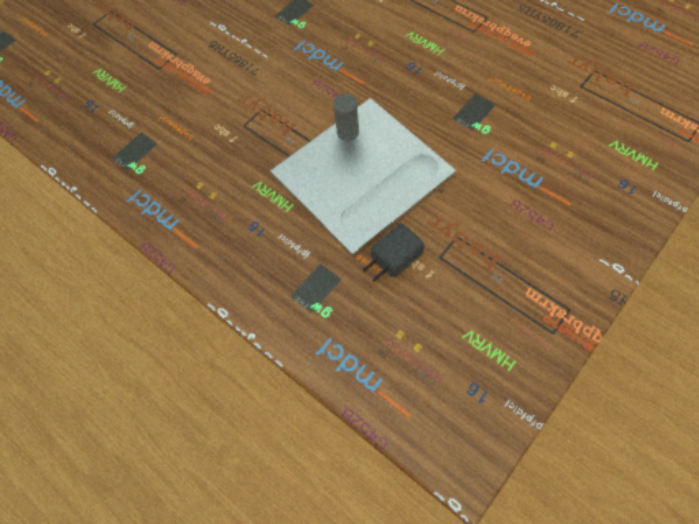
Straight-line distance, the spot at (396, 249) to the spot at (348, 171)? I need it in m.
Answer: 0.10
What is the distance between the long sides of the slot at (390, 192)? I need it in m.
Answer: 0.03
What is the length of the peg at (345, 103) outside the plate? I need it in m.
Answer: 0.04
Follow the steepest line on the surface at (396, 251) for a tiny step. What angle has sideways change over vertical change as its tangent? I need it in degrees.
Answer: 88
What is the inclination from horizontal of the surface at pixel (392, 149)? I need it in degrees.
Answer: 0
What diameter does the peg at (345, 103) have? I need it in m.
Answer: 0.02
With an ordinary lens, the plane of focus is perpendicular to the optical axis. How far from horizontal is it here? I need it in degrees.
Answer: 26
